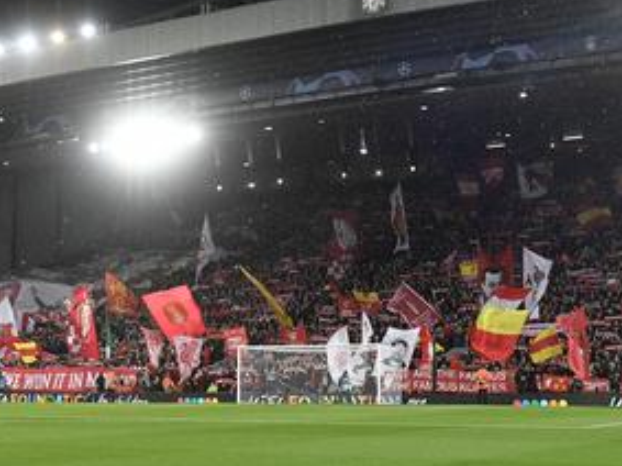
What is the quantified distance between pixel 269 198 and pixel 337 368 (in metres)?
23.2

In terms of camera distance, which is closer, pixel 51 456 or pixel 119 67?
pixel 51 456

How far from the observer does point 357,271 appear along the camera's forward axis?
54.0 meters

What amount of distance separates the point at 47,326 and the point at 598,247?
24.5m

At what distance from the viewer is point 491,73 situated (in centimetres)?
4281

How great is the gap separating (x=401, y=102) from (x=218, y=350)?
40.6ft

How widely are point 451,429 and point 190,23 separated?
23.2m

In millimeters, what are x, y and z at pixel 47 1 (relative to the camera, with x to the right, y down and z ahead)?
(-10022, -8840, 46934)

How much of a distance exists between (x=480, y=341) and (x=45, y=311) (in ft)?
79.7

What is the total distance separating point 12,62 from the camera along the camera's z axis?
161 ft

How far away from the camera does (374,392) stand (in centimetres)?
4118

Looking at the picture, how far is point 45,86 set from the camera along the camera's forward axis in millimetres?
50093

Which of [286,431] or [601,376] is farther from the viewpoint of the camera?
[601,376]

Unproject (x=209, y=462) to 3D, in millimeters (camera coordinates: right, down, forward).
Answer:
(-1383, 3155, 17234)

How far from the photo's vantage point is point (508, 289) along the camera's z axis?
4349 cm

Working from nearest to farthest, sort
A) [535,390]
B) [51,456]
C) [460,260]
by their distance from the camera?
[51,456] → [535,390] → [460,260]

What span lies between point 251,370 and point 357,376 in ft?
14.1

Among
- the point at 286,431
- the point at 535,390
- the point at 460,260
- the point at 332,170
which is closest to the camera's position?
the point at 286,431

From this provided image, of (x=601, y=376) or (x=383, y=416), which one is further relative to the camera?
(x=601, y=376)

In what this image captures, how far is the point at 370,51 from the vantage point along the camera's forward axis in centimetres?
4448

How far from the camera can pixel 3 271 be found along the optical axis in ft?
230

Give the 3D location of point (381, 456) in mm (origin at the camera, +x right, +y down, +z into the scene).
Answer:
(1041, 3262, 18213)

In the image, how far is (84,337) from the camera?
49916 millimetres
